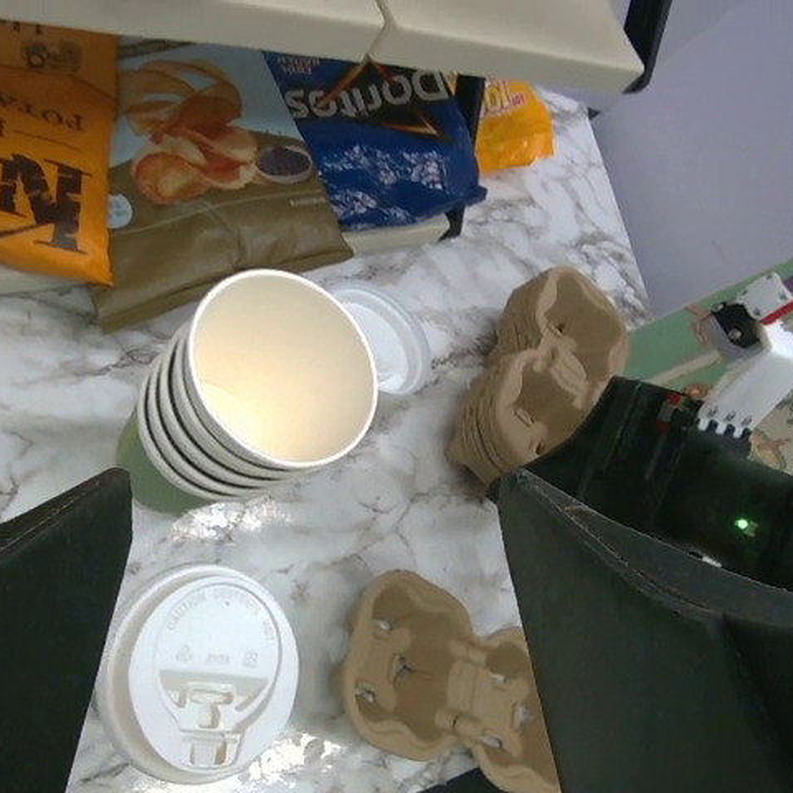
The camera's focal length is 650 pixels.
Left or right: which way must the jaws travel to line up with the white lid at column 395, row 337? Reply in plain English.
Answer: The answer is right.
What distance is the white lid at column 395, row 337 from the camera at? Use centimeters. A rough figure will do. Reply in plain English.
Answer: The camera is 48 cm from the white lid at column 395, row 337.
